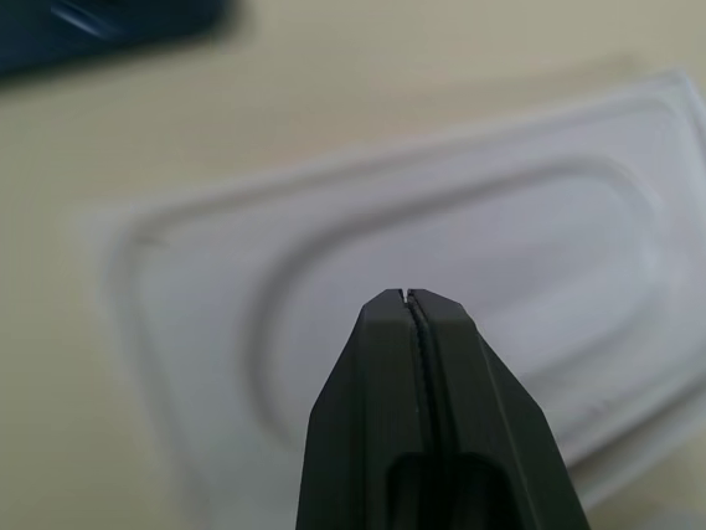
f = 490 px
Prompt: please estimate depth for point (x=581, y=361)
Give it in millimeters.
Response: 137 millimeters

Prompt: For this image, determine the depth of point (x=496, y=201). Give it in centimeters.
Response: 14.3 centimeters

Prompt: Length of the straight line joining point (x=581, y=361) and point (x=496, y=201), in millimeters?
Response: 52 millimeters

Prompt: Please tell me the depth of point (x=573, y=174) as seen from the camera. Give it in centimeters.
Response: 15.3 centimeters

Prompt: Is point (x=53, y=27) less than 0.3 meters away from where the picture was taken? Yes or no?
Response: yes

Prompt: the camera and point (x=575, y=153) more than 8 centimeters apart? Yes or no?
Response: yes

